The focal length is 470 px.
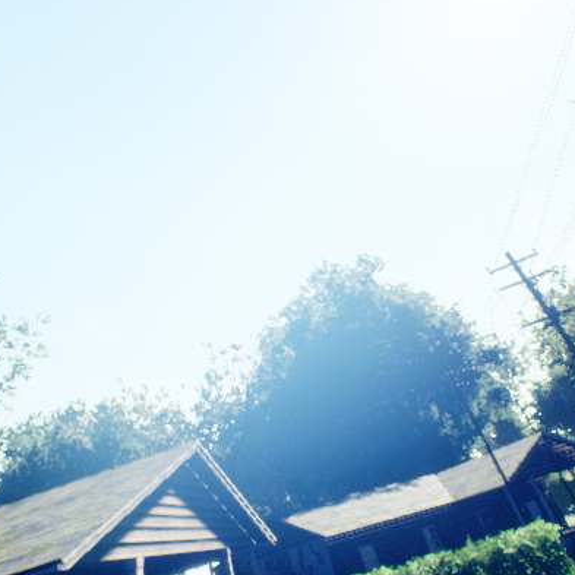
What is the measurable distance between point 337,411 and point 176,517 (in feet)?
132

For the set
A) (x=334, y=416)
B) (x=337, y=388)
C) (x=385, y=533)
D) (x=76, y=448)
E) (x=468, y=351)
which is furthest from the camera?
(x=468, y=351)

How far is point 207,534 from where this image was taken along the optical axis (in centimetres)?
1197

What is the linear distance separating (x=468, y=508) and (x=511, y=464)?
518cm

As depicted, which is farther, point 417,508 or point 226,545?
point 417,508

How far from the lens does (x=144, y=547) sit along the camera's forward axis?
350 inches

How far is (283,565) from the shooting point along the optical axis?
32.6 metres

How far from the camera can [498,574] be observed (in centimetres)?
1707

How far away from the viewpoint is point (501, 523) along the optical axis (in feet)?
116

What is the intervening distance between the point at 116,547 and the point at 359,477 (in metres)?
39.6

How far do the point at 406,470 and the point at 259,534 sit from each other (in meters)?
36.2

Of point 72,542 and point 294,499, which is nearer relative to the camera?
point 72,542

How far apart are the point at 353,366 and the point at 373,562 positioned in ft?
52.9

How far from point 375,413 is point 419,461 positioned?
5.59m

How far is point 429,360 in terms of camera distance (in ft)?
193

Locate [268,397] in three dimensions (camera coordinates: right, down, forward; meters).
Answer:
(-2.22, 10.87, 47.80)

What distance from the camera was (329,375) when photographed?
48.4 meters

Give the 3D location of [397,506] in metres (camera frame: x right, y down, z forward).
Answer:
(6.73, 13.94, 32.19)

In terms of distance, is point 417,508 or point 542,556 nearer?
point 542,556

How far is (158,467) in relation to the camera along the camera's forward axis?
31.9ft

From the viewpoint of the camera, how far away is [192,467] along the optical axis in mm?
12412

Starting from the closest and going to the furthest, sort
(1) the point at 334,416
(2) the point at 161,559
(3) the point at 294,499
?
(2) the point at 161,559
(1) the point at 334,416
(3) the point at 294,499

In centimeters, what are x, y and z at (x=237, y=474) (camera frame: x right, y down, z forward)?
(-787, 2757, 7135)
